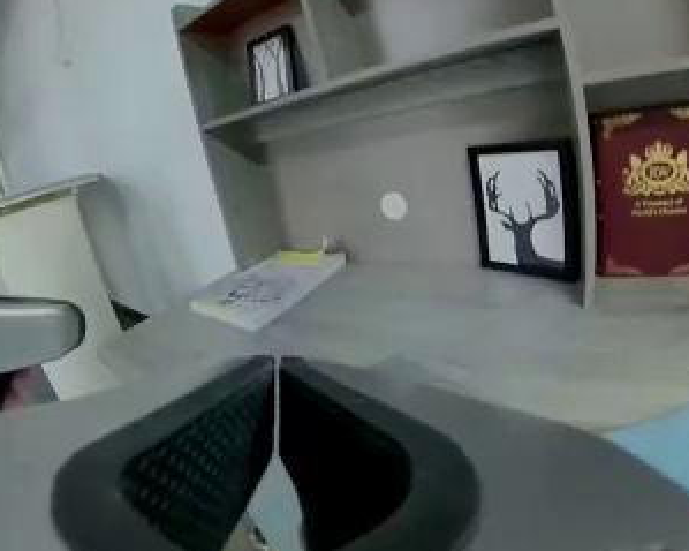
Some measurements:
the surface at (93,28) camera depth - 85.0 centimeters
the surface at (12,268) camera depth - 71.9 centimeters
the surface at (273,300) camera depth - 58.6 centimeters
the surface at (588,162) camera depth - 34.1 centimeters
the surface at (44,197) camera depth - 71.1 centimeters
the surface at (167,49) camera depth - 72.2 centimeters
